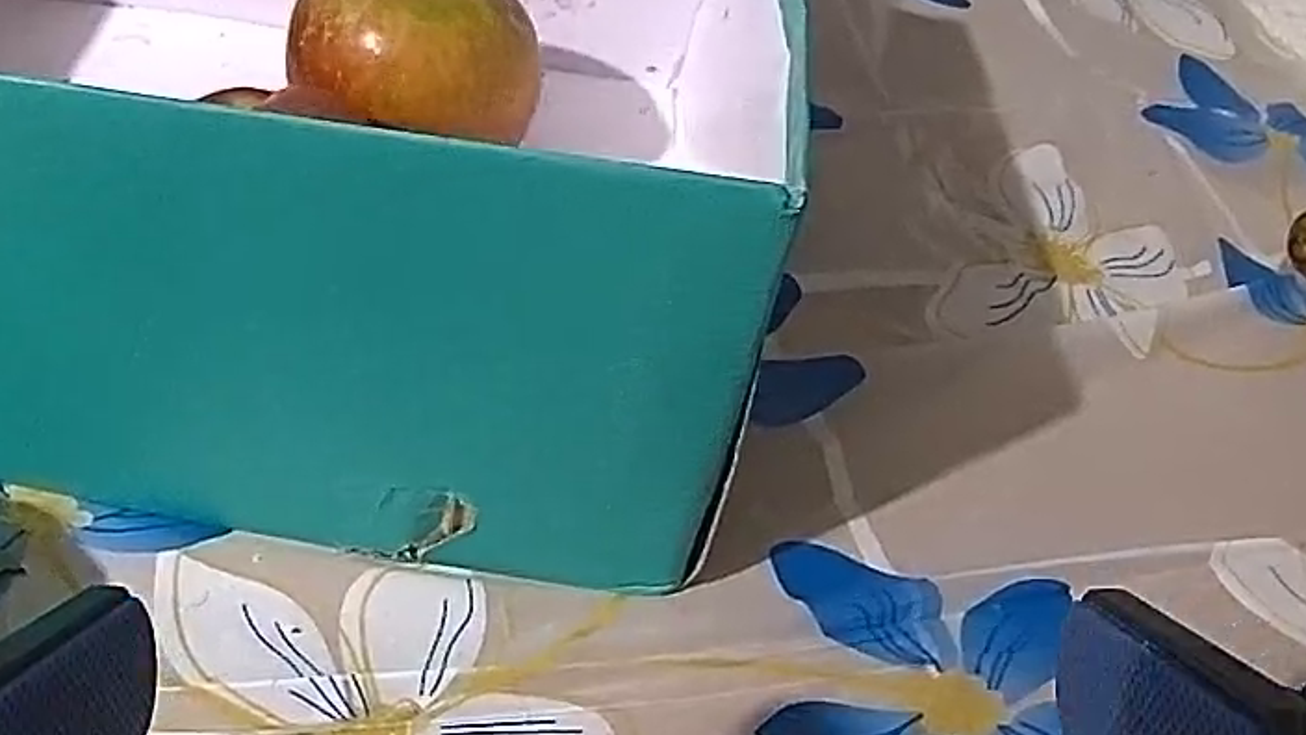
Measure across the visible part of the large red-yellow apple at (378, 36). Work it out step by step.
Real size ≈ 6.8 cm
Opposite edges: (290, 24), (538, 59)
Size in the image = √((538 − 290)² + (59 − 24)²) = 250 px
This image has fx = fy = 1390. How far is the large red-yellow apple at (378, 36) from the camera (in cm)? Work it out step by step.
Depth = focal length × real size / size in the image = 1390 × 6.8 / 250 = 37.8 cm
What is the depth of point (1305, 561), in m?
0.329
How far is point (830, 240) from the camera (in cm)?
40.3
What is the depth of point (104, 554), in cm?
27.7
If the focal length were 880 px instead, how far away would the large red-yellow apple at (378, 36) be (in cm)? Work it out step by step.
Depth = focal length × real size / size in the image = 880 × 6.8 / 250 = 23.9 cm
